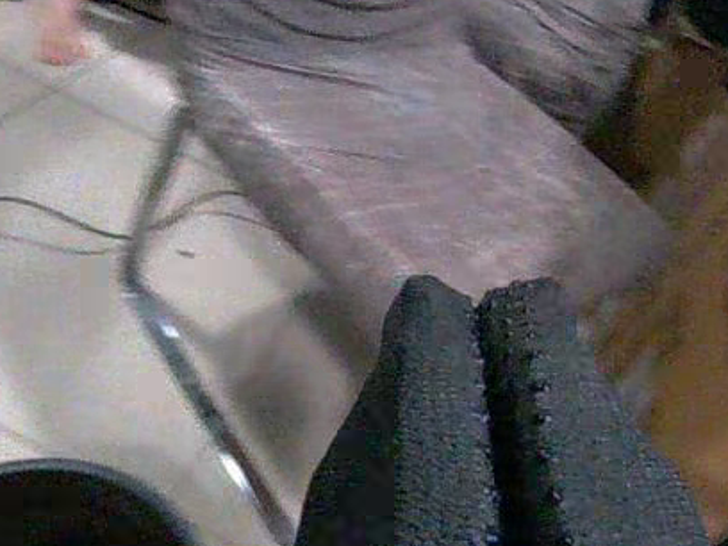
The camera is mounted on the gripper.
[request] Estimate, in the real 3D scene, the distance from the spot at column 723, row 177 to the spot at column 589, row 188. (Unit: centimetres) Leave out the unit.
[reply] 34.4
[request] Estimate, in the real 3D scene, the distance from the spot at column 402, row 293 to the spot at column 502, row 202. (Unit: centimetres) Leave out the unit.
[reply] 64.4
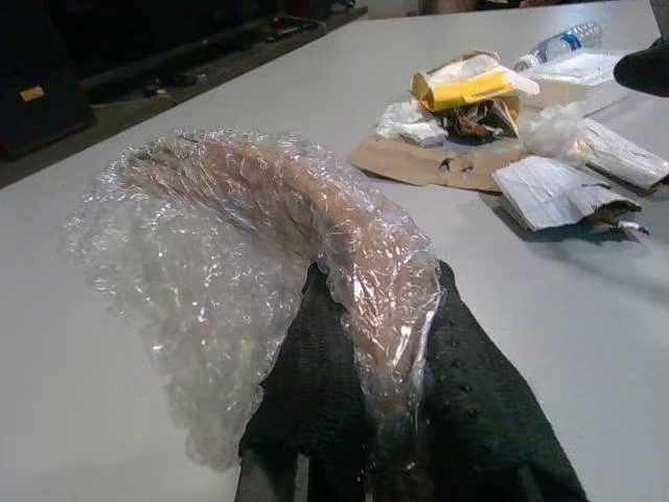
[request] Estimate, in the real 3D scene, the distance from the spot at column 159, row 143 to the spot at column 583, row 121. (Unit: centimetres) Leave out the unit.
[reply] 39.1
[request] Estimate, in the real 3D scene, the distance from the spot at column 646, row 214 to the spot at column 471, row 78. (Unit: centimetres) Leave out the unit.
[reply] 22.2
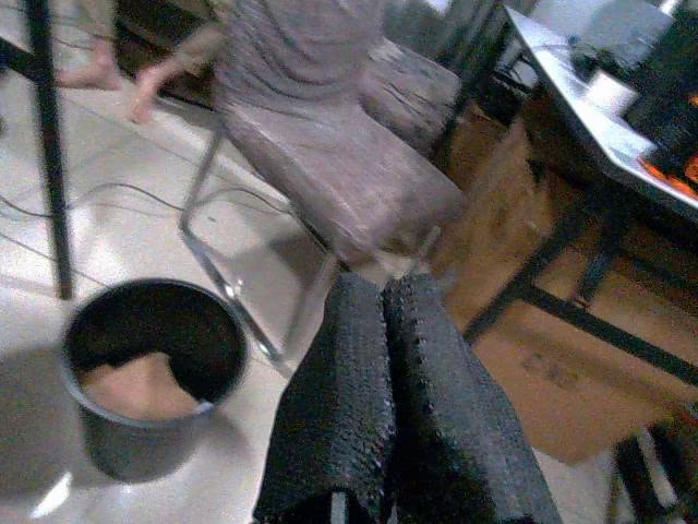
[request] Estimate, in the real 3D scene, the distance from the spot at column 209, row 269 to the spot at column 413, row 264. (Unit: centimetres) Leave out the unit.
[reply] 53.5
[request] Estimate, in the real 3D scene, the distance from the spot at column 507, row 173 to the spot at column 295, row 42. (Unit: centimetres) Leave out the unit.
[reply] 60.8
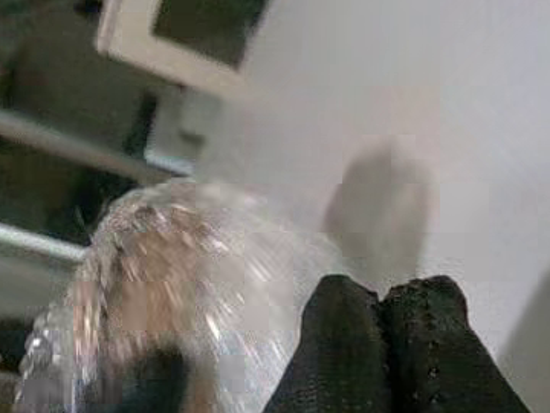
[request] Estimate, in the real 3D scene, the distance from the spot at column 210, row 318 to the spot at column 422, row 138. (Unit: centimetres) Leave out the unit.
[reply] 10.3
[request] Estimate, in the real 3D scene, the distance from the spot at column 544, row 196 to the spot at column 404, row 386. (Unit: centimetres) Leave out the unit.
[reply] 10.0
